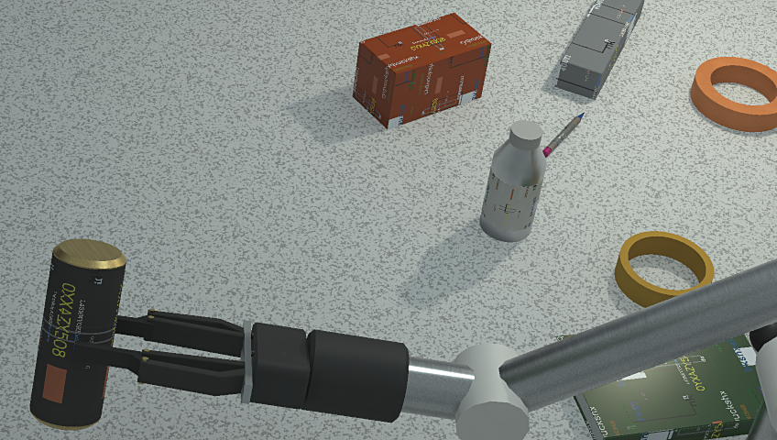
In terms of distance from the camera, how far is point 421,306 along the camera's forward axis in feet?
4.725

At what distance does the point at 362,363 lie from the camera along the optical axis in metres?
1.154

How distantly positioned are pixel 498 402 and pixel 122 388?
1.138 ft

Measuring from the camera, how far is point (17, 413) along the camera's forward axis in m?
1.283

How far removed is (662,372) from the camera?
1.386 m

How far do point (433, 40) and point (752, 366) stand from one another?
488 millimetres

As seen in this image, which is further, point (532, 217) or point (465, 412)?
point (532, 217)

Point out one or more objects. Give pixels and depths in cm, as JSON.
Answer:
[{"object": "pen", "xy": [562, 135], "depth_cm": 165.5}]

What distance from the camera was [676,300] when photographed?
114.4 cm

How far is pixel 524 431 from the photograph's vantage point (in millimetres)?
1178

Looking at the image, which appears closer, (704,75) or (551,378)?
(551,378)

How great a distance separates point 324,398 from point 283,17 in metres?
0.722

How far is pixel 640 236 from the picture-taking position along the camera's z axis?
1518 millimetres

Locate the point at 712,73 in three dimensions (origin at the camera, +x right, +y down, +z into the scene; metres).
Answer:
(0.364, -0.164, 1.757)

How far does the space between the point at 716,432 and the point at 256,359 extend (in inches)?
17.64

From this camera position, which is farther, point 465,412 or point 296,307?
point 296,307

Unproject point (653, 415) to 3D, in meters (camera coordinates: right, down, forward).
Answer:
(0.228, 0.168, 1.345)

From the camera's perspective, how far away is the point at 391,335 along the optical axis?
1.406 meters
